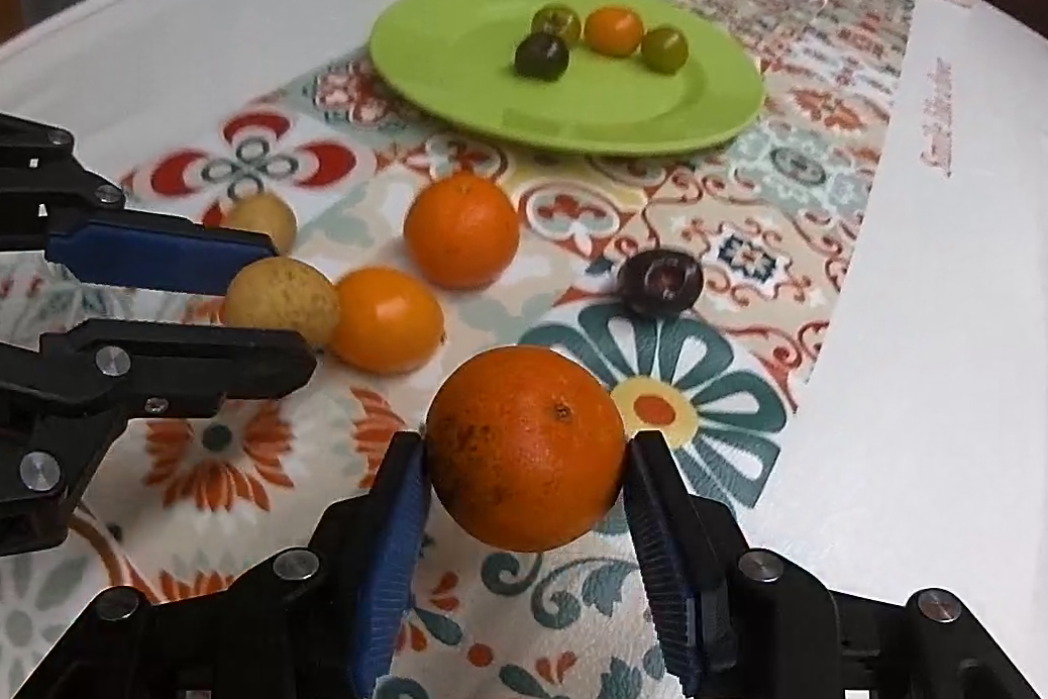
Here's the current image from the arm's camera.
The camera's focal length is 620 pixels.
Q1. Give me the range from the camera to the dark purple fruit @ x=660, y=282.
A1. Roughly 20.4 cm.

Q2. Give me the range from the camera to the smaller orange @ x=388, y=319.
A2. Roughly 17.8 cm.

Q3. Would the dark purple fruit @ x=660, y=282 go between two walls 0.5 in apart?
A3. nope

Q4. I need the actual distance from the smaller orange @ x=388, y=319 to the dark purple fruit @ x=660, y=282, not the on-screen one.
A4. That's roughly 8.9 cm.

